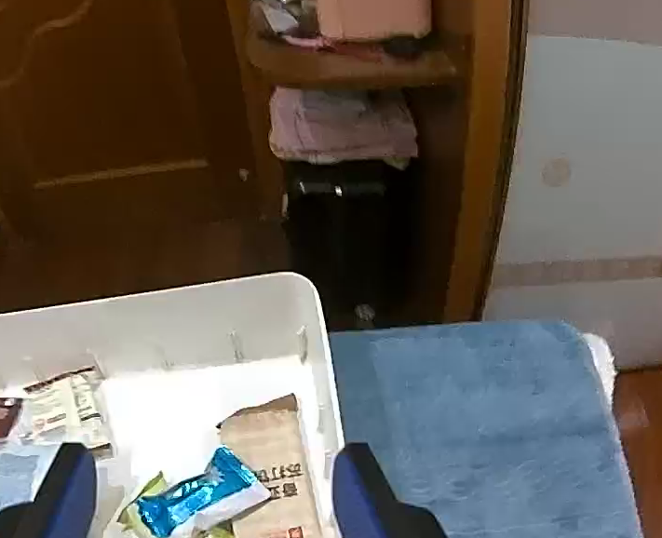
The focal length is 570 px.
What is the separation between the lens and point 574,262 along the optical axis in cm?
96.8

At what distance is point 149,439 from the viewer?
41.1 centimetres

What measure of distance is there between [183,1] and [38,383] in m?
1.059

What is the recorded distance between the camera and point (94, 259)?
155.7 centimetres

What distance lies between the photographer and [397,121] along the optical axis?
1083 mm

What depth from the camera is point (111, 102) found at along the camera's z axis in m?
1.360

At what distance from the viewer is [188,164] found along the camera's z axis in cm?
151.7

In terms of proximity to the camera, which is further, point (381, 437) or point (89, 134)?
point (89, 134)

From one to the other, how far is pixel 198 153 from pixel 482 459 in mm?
1281

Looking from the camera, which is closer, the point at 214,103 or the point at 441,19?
the point at 441,19

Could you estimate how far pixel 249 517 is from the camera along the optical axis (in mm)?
349

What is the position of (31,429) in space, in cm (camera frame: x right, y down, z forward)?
(-24.1, 13.1, 40.5)

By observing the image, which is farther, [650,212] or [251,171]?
[251,171]

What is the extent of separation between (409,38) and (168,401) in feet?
2.110

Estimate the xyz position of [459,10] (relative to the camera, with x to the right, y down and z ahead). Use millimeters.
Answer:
(183, -340, 692)

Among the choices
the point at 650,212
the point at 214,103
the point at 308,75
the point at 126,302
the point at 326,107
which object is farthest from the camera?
the point at 214,103

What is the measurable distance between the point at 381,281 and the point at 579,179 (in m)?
0.544

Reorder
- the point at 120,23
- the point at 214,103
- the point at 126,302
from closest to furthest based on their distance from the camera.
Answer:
the point at 126,302
the point at 120,23
the point at 214,103

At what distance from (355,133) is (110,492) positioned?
2.763 ft

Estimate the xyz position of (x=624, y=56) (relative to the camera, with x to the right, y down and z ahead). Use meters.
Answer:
(0.426, -0.298, 0.690)

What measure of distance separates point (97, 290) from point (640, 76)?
4.500 ft

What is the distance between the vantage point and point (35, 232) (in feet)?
5.312

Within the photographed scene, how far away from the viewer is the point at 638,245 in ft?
3.103
